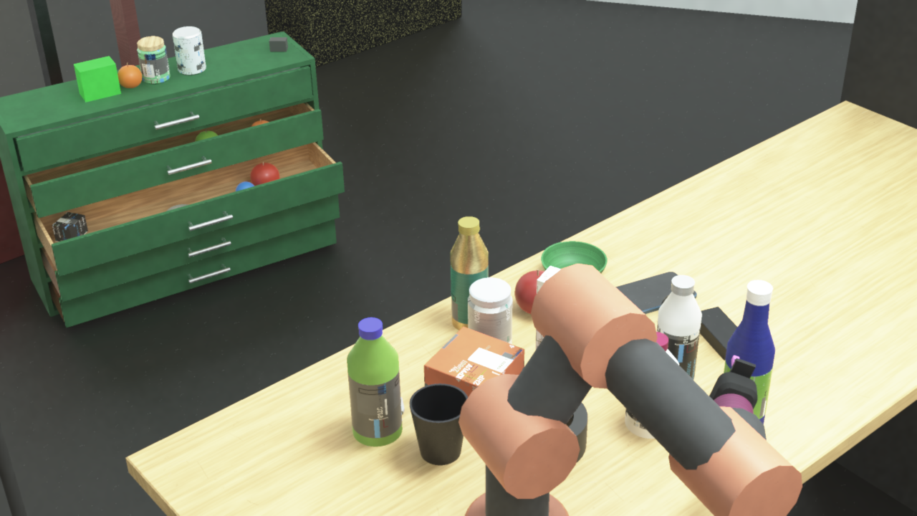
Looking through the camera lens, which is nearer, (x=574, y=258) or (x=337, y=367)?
(x=337, y=367)

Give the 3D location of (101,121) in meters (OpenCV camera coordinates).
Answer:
(-0.897, -0.343, 3.143)

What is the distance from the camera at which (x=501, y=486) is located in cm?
141.0

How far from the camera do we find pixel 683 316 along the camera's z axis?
65.12 inches

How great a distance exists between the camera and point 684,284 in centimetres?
164.5

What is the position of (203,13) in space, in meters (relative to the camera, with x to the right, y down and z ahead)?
(-1.032, -0.989, 5.062)

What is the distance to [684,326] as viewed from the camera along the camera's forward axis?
1.657 metres

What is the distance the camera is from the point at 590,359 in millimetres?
1321

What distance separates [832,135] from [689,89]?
2.121 m

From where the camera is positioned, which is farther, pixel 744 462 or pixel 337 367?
pixel 337 367

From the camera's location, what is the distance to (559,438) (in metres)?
1.362

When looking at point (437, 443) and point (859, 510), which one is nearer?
point (437, 443)

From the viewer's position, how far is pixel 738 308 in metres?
1.887

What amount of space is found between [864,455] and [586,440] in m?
1.367

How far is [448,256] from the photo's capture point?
356.3 centimetres

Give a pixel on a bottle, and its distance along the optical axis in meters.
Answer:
(681, 322), 1.656 meters

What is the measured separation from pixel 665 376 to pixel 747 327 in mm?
268

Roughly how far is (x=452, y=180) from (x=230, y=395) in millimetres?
1162
